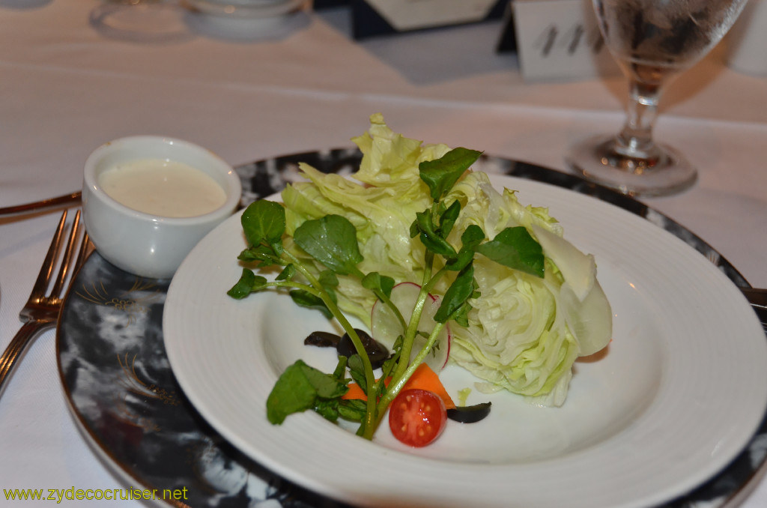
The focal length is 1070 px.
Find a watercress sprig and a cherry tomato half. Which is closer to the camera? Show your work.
Watercress sprig: at (346, 261), depth ≈ 44.9 cm
Cherry tomato half: at (417, 416), depth ≈ 40.4 cm
Comparison: 40.4 < 44.9
Closer: cherry tomato half
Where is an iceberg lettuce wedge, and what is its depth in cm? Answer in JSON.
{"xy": [508, 298], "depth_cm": 43.1}
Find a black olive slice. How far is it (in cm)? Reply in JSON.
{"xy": [349, 345], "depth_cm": 44.3}
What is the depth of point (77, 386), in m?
0.397
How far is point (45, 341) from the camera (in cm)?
43.9
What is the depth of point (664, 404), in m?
0.401
